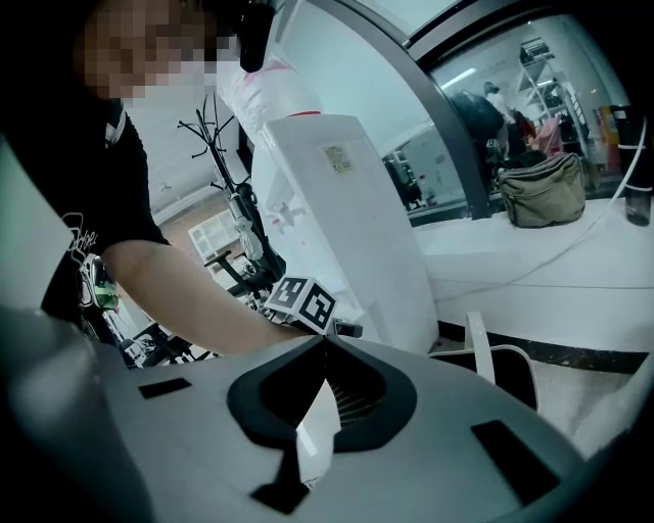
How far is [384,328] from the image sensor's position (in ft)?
1.174

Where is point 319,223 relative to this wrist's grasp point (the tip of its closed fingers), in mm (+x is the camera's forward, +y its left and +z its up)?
(170, 7, 122)

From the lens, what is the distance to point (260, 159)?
1.035ft

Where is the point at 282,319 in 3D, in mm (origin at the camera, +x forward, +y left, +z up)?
(209, 63, -82)

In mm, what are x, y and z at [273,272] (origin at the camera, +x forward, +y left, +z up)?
(1228, 439, -90)

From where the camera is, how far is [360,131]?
333mm

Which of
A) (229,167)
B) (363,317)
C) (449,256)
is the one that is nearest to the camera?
(363,317)

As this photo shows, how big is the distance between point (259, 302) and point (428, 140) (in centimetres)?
173.7

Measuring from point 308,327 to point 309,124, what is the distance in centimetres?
39.0

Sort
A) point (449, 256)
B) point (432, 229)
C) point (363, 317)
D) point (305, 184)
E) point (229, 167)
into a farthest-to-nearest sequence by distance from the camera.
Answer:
point (229, 167), point (432, 229), point (449, 256), point (363, 317), point (305, 184)

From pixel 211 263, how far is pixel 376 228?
1194 mm

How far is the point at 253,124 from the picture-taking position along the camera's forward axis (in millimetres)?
318

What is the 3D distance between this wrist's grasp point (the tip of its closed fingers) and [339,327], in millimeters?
154

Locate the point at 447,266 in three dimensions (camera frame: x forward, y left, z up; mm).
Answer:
(398, -359, -15)

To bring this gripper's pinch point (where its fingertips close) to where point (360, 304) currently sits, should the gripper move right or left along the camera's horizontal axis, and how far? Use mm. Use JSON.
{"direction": "right", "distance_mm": 77}

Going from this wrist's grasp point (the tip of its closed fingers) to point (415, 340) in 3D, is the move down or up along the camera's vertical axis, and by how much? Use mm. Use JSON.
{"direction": "down", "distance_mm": 203}

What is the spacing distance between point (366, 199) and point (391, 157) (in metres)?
0.599

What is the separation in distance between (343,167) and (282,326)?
1.074 feet

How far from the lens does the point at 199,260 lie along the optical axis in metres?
2.864

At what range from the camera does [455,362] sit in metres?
0.272

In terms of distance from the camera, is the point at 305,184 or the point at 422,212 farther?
the point at 422,212

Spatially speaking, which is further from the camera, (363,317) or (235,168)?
(235,168)

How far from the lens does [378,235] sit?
0.345 meters

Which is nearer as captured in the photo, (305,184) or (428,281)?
(305,184)

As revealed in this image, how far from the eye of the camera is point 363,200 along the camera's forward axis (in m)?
0.326

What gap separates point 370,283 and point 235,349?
0.906ft

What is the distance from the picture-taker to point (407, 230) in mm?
401
